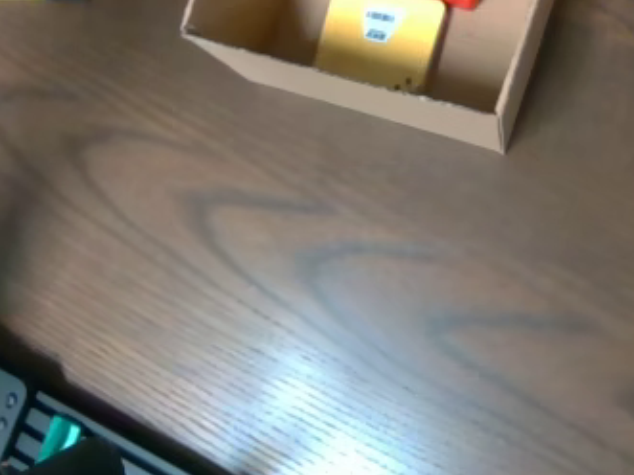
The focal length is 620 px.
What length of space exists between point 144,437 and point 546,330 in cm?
30.2

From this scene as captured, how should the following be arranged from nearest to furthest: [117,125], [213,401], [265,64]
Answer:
[265,64] → [213,401] → [117,125]

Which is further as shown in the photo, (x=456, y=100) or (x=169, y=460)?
(x=169, y=460)

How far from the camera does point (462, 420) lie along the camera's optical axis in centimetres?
40.5

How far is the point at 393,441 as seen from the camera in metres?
0.42

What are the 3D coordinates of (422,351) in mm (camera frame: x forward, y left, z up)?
(417, -72, -78)

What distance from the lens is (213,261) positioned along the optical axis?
1.533 ft

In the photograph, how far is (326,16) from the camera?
43.8cm

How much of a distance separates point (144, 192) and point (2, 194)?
121mm

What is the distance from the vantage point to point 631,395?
373 mm

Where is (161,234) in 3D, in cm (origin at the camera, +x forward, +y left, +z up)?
(48.1, 11.2, 0.2)

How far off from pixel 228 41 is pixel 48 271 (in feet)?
0.76

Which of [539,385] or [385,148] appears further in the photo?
[385,148]

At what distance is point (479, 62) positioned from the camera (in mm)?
413

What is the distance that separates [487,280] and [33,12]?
0.41m

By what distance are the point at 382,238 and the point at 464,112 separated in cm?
13.1

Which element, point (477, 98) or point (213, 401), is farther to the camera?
point (213, 401)

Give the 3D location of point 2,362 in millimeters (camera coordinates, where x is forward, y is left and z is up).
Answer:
(501, 232, -95)

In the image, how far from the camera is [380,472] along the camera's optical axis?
42.1cm

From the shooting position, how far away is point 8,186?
523 mm

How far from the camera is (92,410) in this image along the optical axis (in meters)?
0.49

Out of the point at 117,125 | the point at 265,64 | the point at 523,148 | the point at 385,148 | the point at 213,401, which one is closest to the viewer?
the point at 265,64

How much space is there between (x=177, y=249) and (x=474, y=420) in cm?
24.6
